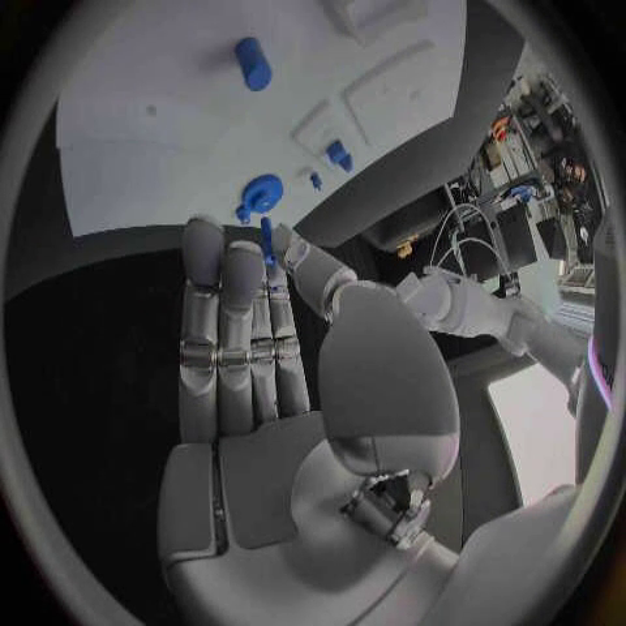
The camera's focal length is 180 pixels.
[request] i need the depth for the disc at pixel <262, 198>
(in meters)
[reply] 0.22 meters
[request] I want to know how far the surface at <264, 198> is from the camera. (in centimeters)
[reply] 22 centimeters
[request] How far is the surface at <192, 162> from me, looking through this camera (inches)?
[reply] 5 inches
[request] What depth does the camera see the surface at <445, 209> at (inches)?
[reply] 37 inches
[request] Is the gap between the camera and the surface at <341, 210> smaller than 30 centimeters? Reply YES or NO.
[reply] NO
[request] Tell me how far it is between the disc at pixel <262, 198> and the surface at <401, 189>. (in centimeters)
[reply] 42 centimeters
